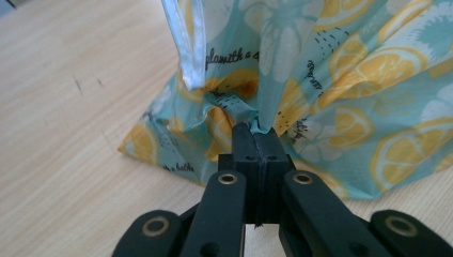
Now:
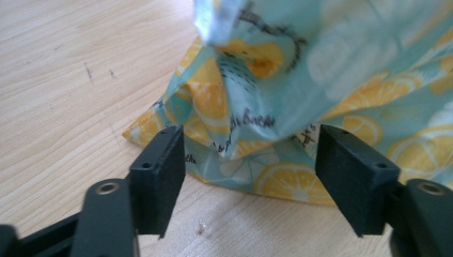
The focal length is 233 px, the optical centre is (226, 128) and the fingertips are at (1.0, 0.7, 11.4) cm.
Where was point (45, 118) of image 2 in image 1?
[41, 133]
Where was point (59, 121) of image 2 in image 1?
[54, 134]
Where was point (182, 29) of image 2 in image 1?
[162, 31]
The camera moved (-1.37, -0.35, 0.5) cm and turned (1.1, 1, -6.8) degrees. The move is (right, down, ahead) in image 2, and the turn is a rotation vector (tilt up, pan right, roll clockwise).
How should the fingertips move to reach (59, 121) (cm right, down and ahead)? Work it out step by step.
Same point in image 1: (54, 134)
Lens distortion: small
With the camera's turn undone = (54, 134) rotated by (-1.1, -1, 6.8) degrees = (48, 118)
Parallax in x = 48 − 59 = -11 px
Pixels from centre = 48 − 226 = -178 px
Depth = (focal length × move right − pixels from centre × move ahead) / parallax = (233 × (-1.37) − (-178) × 0.5) / (-11) = (-319.21 − (-89)) / (-11) = -230.21 / (-11) = 20.9 cm
Right of the camera ≈ -15.2 cm
Down from the camera ≈ -0.7 cm
Offset = (right, down, depth) − fingertips = (-15.2, -0.7, 20.9) − (1.0, 0.7, 11.4) = (-16.2, -1.4, 9.5) cm
Between the fingers? no
